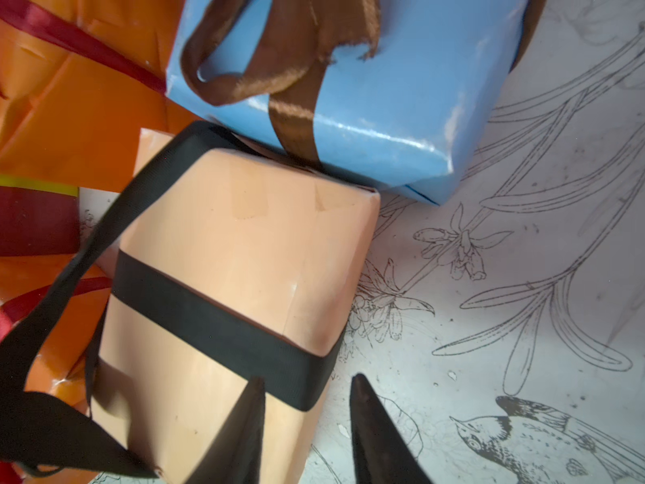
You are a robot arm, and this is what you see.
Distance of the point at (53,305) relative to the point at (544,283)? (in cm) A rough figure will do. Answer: About 23 cm
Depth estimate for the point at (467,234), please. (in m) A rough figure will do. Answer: About 0.15 m
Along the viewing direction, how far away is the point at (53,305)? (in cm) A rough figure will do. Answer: About 11 cm
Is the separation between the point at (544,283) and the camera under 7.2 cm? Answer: No
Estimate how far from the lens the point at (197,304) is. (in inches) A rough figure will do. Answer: About 5 in
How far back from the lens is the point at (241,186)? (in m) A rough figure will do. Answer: About 0.12 m
